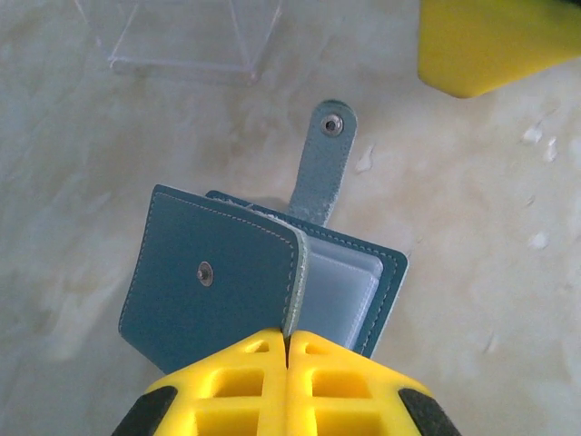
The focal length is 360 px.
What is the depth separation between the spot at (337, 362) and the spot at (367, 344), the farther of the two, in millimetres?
roughly 57 millimetres
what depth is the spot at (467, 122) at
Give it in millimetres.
roughly 164 millimetres
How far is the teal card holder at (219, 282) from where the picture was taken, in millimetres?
roughly 120 millimetres
